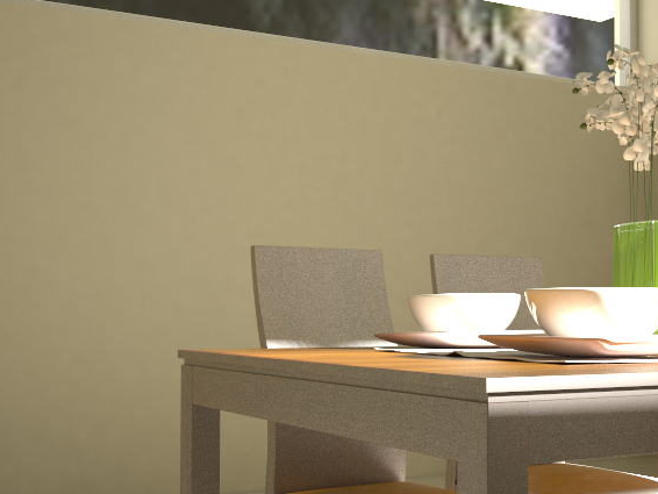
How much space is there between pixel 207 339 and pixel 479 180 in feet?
5.93

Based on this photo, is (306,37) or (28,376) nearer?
(28,376)

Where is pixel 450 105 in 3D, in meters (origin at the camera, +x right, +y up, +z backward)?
(0.66, 0.77, -5.60)

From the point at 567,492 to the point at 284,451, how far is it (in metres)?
0.63

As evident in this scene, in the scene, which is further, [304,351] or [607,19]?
[607,19]

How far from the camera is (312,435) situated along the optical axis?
7.46 ft

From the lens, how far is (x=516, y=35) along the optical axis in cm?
600

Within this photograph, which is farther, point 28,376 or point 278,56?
point 278,56

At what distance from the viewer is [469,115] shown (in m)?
5.66

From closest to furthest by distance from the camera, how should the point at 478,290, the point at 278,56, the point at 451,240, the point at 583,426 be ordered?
the point at 583,426 < the point at 478,290 < the point at 278,56 < the point at 451,240

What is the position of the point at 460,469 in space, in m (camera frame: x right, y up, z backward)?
(0.16, -0.26, -1.21)

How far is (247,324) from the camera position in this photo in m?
4.96

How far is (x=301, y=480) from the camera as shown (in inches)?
88.9

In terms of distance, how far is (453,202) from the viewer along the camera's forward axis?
5.58 m

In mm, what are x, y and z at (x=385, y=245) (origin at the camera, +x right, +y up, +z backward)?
(293, 5, -5355)

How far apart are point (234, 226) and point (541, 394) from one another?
3821mm

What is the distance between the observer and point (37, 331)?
14.7 feet

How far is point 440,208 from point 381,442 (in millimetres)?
4227

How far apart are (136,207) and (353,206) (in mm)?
1149

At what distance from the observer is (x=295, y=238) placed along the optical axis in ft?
16.8

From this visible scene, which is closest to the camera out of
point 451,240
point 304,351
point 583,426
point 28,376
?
point 583,426

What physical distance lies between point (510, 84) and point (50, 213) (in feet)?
8.82

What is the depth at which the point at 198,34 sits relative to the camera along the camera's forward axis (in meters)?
4.92
